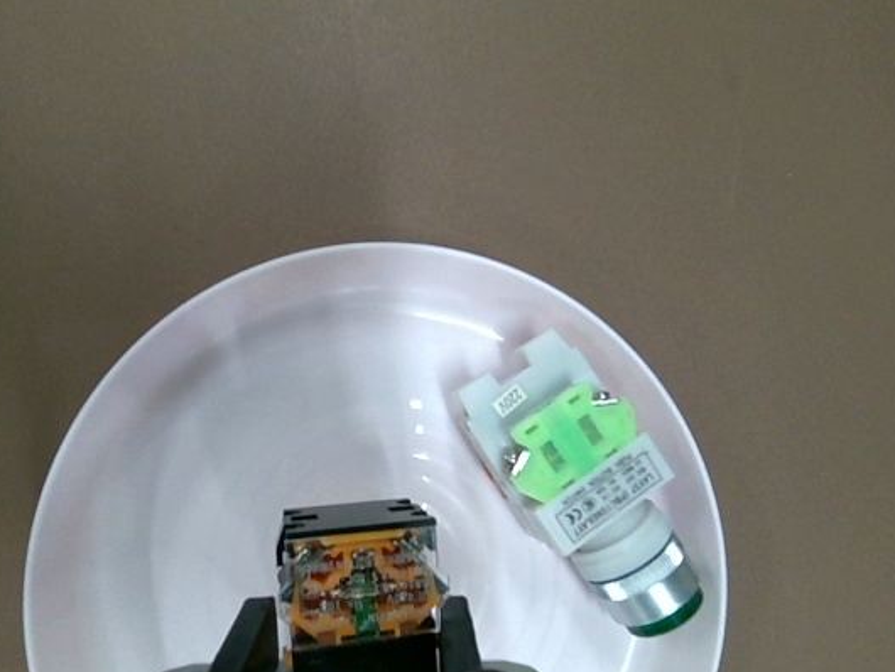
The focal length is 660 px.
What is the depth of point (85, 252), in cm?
18.2
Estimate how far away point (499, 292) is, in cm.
18.0
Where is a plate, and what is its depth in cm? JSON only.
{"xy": [298, 387], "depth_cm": 18.4}
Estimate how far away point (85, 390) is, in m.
0.182
